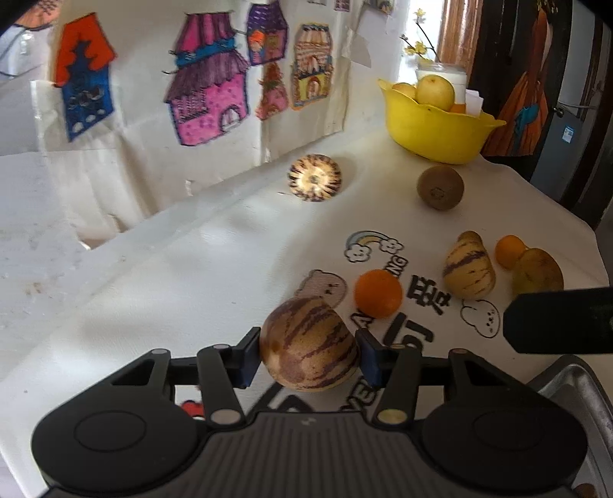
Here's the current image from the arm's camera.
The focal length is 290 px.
When the kiwi at column 439, row 186 and the spot at pixel column 94, row 317 are compared by camera distance, the farther is the kiwi at column 439, row 186.
Measured point to point, the spot at pixel column 369, row 230 and the purple-striped melon at column 310, row 343 are 169 mm apart.
The yellow bowl at column 436, row 132 sits 344 mm from the camera.
Looking through the camera, the purple-striped melon at column 310, row 343 is about 120 mm away.
The range from the camera to the white printed cloth at column 214, row 268 is 212 mm.
The round striped melon at column 314, row 177 has a depth from the camera of 263 mm.
The distance separating the kiwi at column 439, row 186 and the round striped melon at column 314, row 177 is roughly 136 mm.
Of the spot at pixel column 444, row 148 and the brown-yellow fruit at column 536, row 269, the one farther from the camera is the spot at pixel column 444, row 148.
